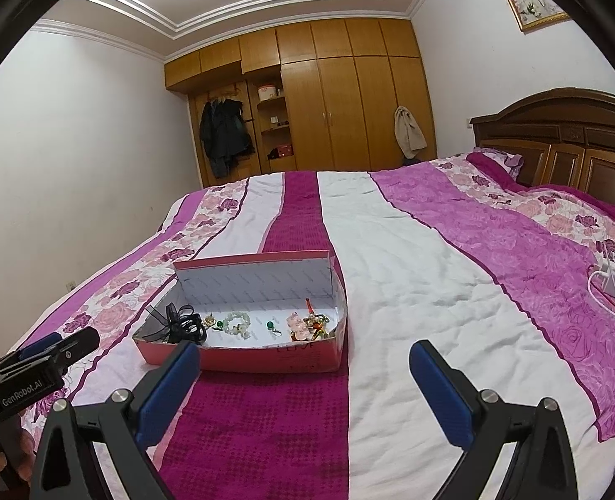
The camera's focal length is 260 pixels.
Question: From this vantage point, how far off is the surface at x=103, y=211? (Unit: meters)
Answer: 1.516 meters

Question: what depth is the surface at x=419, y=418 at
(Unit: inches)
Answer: 6.9 inches

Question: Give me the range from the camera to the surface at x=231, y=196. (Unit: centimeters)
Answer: 126.6 centimeters

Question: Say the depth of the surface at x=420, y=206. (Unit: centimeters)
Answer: 87.7 centimeters

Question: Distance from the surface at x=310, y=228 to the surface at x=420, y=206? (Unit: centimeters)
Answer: 44.0 centimeters

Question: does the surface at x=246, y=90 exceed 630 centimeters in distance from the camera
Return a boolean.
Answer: False

